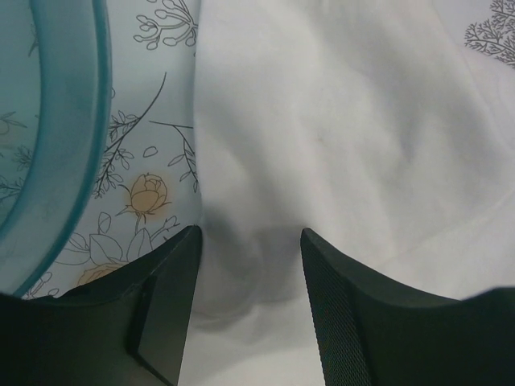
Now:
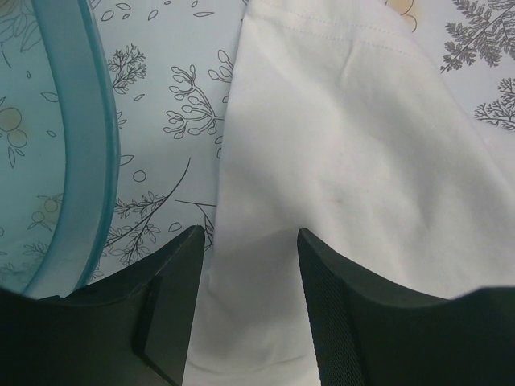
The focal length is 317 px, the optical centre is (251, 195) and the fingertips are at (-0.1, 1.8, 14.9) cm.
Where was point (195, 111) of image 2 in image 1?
[171, 17]
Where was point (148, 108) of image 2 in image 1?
[115, 10]
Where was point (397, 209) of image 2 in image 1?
[379, 145]
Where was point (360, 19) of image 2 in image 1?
out of view
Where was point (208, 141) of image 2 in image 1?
[187, 54]
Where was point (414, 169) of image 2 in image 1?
[398, 99]
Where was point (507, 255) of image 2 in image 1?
[482, 185]
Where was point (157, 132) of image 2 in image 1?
[127, 40]
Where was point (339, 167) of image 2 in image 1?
[320, 103]
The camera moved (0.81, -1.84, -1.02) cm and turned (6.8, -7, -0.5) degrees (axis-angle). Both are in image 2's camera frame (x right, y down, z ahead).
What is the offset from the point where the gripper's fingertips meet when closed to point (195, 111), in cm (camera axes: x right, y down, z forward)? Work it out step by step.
Same point in image 1: (171, 17)
Lens distortion: small
Without the rotation = (171, 17) rotated by (-6.8, 7, 0.5) degrees = (216, 66)
Shift in y = 66 - 111 = -45 px
Pixels from centre = 66 - 195 = -129 px
Depth = (focal length * move down - pixels from centre * move ahead) / shift = (317 * (-1.84) - (-129) * (-1.02)) / (-45) = (-583.28 - 131.58) / (-45) = -714.86 / (-45) = 15.9 cm
Right of the camera = (x - centre x) * depth / focal length = (195 - 251) * 15.9 / 317 = -2.8 cm
Down from the camera = (y - centre y) * depth / focal length = (111 - 195) * 15.9 / 317 = -4.2 cm
Offset = (right, down, depth) - fingertips = (-2.8, -4.2, 15.9) - (-0.1, 1.8, 14.9) = (-2.7, -6.0, 1.0) cm
If I closed now, would that point be between the fingertips? no
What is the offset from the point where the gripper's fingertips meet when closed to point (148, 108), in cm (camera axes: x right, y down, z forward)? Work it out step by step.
Same point in image 1: (115, 10)
Lens distortion: small
Without the rotation = (115, 10) rotated by (-6.8, 7, 0.5) degrees = (166, 63)
Shift in y = 63 - 108 = -45 px
Pixels from centre = 63 - 195 = -132 px
Depth = (focal length * move down - pixels from centre * move ahead) / shift = (317 * (-1.84) - (-132) * (-1.02)) / (-45) = (-583.28 - 134.64) / (-45) = -717.92 / (-45) = 16.0 cm
Right of the camera = (x - centre x) * depth / focal length = (148 - 251) * 16.0 / 317 = -5.2 cm
Down from the camera = (y - centre y) * depth / focal length = (108 - 195) * 16.0 / 317 = -4.4 cm
Offset = (right, down, depth) - fingertips = (-5.2, -4.4, 16.0) - (-0.1, 1.8, 14.9) = (-5.1, -6.2, 1.1) cm
If I closed now, would that point be between the fingertips? no
